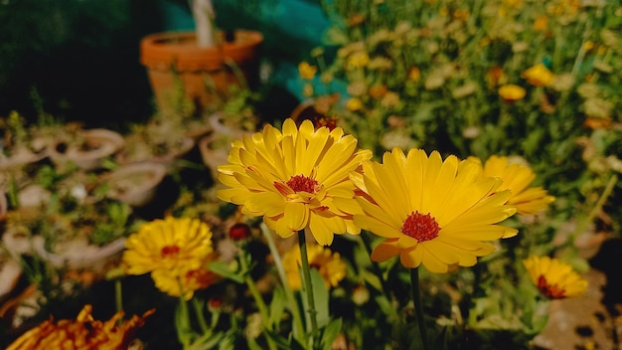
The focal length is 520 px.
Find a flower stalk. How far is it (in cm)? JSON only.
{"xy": [285, 284], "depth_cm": 26.5}
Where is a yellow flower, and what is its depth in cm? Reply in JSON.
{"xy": [429, 210], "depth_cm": 21.5}
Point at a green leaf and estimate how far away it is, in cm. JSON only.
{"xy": [277, 305], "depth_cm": 29.4}
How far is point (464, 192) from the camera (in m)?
0.205
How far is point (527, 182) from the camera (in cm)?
25.9
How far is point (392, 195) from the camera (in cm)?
20.5
